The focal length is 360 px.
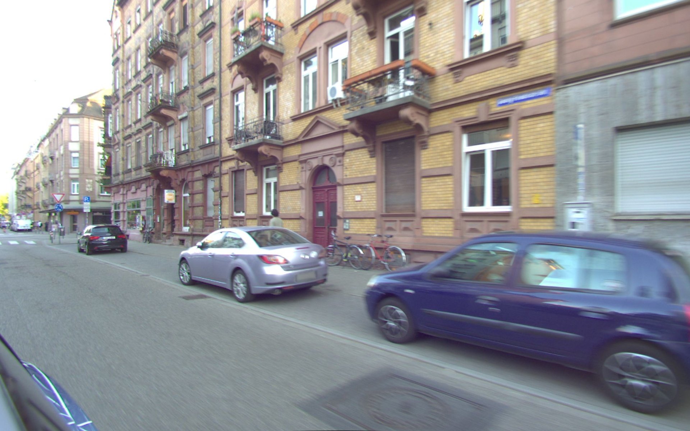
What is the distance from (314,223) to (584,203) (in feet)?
27.5

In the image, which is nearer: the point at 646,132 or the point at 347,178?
the point at 646,132

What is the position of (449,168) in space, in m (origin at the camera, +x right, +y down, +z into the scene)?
(2.78, -1.13, 9.11)

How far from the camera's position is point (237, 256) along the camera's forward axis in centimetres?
706

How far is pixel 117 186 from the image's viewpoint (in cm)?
2998

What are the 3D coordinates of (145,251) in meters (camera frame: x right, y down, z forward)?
(-10.89, 2.05, 20.05)

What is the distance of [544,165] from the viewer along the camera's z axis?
24.6 ft

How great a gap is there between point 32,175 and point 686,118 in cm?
10064

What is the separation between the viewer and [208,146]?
18374 mm

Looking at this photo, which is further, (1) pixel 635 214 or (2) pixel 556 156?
(2) pixel 556 156

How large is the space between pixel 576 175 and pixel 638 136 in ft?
3.82

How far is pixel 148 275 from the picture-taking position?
36.5ft

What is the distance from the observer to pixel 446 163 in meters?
9.16

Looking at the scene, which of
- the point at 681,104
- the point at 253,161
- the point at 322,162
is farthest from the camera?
the point at 253,161

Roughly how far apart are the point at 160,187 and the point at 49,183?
46.2 metres

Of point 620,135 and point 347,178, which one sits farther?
point 347,178

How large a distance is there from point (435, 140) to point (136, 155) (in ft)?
83.2

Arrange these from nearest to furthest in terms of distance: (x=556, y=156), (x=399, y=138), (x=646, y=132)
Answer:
(x=646, y=132) < (x=556, y=156) < (x=399, y=138)

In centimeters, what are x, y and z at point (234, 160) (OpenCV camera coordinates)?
(-484, -244, 1656)

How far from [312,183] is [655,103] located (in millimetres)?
9481

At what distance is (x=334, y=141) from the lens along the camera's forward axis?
39.3ft

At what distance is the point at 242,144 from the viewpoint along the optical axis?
1500 centimetres

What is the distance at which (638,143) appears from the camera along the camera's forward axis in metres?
6.68
